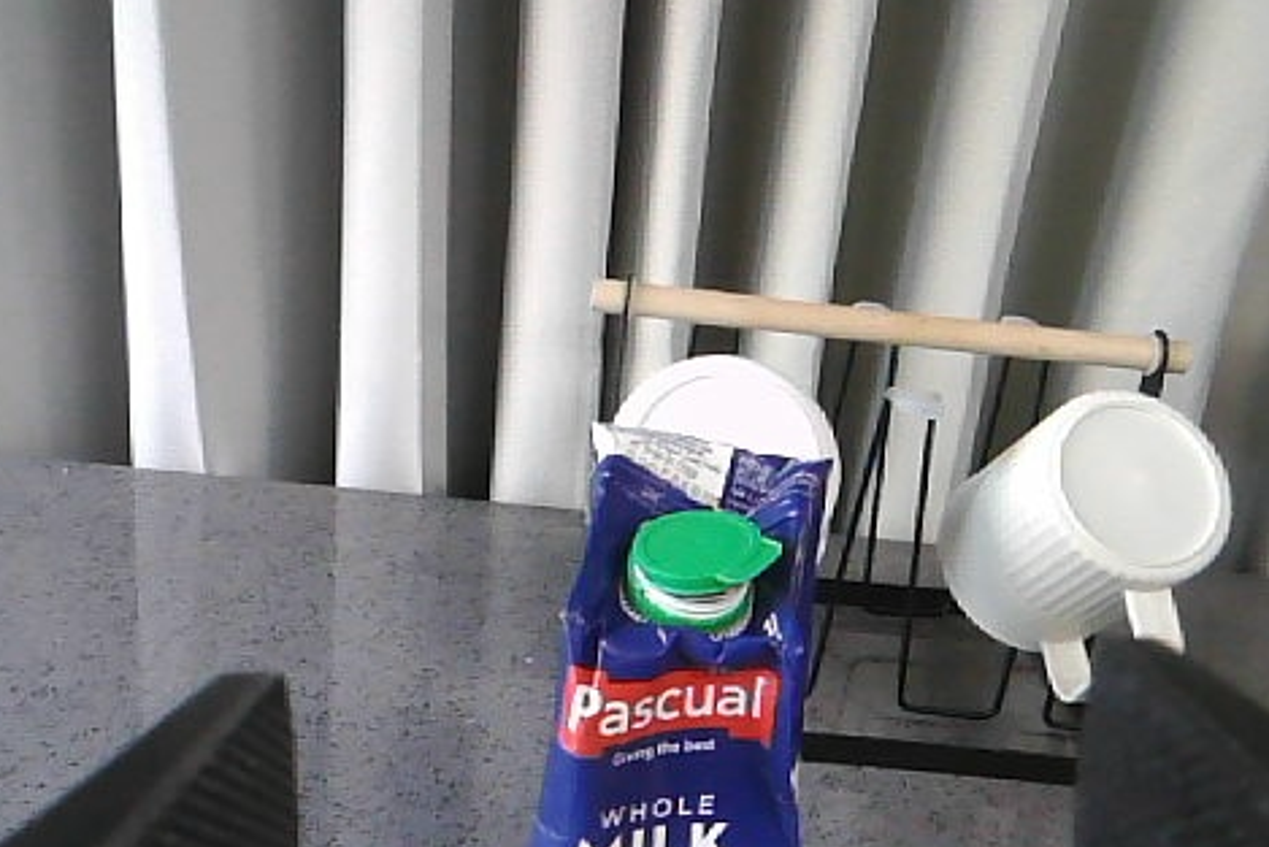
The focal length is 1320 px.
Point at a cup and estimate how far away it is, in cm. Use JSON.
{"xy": [1099, 510], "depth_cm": 47.4}
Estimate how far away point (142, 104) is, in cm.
62.3
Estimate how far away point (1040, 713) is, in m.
0.593
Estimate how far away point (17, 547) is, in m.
0.624
